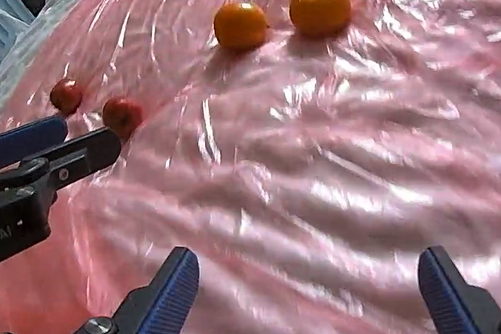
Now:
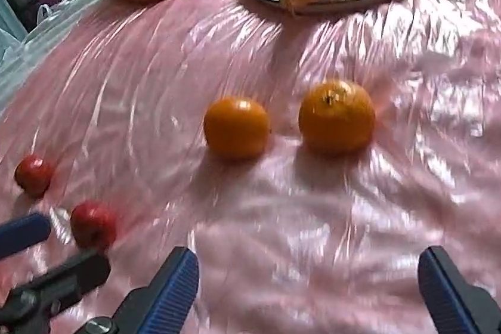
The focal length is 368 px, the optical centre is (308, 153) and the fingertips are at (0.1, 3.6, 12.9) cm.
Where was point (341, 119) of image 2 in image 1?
[321, 2]
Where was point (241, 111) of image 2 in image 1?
[243, 9]
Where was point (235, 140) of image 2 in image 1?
[239, 31]
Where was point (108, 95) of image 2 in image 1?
[131, 24]
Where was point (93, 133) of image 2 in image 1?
[119, 53]
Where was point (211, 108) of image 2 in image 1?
[219, 10]
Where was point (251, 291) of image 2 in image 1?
[254, 128]
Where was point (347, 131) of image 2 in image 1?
[327, 13]
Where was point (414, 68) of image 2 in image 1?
out of view
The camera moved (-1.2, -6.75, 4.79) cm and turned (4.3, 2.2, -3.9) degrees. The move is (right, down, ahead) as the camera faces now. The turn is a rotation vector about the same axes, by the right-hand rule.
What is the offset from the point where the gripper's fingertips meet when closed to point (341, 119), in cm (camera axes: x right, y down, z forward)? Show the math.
Same point in image 1: (321, 2)
Lens distortion: too large to triangulate
Depth ≈ 20.2 cm
Right of the camera = (x − centre x) × depth ÷ focal length = (341 − 308) × 20.2 ÷ 368 = 1.8 cm
Down from the camera = (y − centre y) × depth ÷ focal length = (119 − 153) × 20.2 ÷ 368 = -1.9 cm
Offset = (right, down, depth) − fingertips = (1.8, -1.9, 20.2) − (0.1, 3.6, 12.9) = (1.7, -5.5, 7.3) cm
If I closed now, would that point be between the fingertips? no
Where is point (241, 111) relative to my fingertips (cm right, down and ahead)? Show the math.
Same point in image 1: (243, 9)
Lens distortion: too large to triangulate
Depth ≈ 21.6 cm
Right of the camera = (x − centre x) × depth ÷ focal length = (241 − 308) × 21.6 ÷ 368 = -3.9 cm
Down from the camera = (y − centre y) × depth ÷ focal length = (111 − 153) × 21.6 ÷ 368 = -2.5 cm
Offset = (right, down, depth) − fingertips = (-3.9, -2.5, 21.6) − (0.1, 3.6, 12.9) = (-4.0, -6.1, 8.7) cm
If I closed now, would that point be between the fingertips? no
